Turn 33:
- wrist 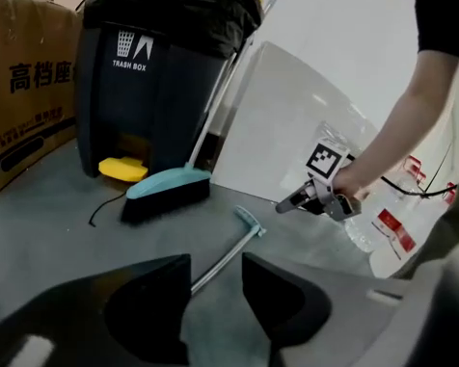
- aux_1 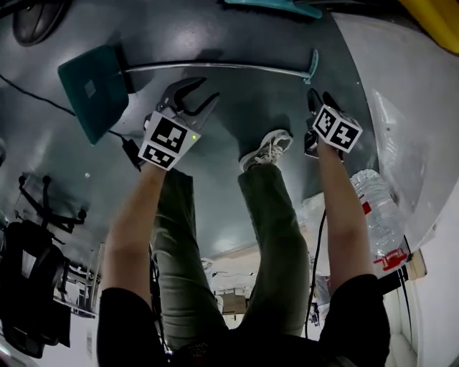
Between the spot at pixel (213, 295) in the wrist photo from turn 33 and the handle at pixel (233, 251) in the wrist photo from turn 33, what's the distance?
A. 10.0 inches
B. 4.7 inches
B
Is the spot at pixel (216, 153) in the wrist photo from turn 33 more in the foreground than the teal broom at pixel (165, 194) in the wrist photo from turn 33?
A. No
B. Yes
A
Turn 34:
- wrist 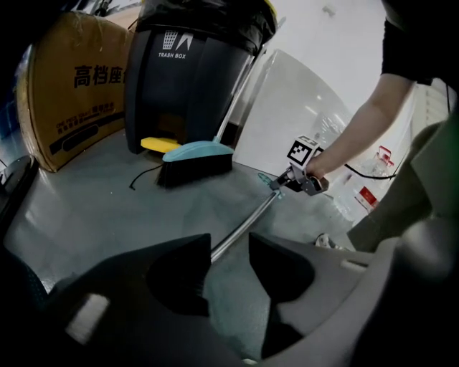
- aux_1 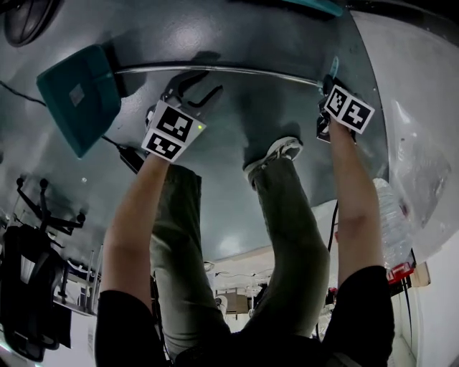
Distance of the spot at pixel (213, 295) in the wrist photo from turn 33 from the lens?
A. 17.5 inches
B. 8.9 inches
B
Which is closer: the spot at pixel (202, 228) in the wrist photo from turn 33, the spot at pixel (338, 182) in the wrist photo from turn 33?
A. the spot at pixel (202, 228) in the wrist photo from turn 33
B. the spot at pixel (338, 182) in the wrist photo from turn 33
B
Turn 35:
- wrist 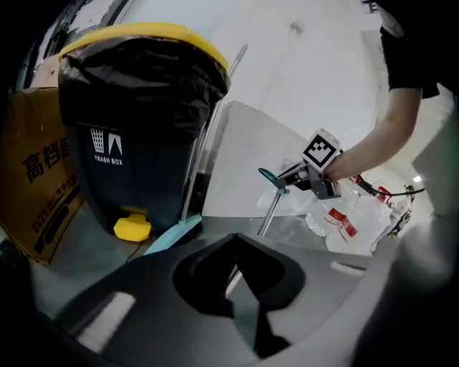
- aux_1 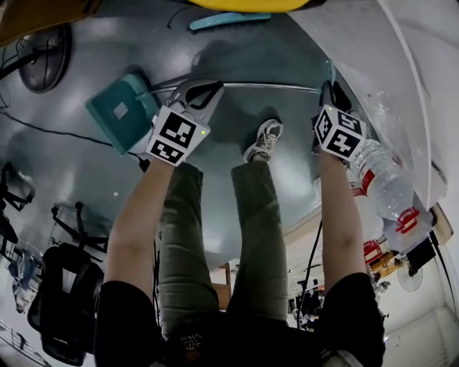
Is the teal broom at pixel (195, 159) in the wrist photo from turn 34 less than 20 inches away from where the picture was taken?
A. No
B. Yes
B
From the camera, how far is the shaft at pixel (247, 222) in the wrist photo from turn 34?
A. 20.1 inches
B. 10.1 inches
B
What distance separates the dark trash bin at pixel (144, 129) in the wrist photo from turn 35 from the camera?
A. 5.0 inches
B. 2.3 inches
A
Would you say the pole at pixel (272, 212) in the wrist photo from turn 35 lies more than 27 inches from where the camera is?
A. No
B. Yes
A
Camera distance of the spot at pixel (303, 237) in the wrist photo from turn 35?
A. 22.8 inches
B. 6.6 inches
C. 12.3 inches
A
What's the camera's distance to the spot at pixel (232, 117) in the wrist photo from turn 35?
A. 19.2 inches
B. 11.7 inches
B
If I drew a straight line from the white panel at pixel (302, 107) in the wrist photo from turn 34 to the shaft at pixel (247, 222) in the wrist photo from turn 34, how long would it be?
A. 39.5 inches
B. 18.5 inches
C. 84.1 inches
B
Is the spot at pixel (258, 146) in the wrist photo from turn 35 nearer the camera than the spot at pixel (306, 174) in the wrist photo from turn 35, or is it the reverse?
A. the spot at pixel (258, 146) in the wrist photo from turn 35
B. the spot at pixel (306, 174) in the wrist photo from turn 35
B
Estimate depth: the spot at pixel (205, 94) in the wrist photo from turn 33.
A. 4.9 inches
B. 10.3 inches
B
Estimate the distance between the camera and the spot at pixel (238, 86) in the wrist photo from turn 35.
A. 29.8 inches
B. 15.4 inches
B
